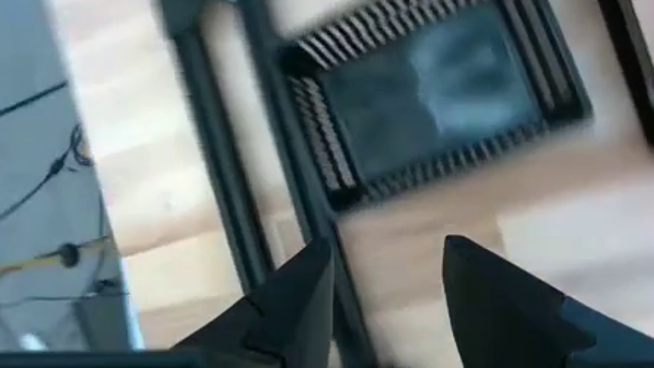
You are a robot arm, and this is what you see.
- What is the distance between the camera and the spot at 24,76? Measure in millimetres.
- around 1469 mm
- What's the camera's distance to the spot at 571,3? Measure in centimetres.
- around 28.8 cm
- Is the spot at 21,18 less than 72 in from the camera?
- yes
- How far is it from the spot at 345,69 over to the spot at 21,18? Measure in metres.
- around 1.541 m
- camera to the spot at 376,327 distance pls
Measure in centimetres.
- around 33.7 cm
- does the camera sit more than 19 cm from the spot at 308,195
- yes
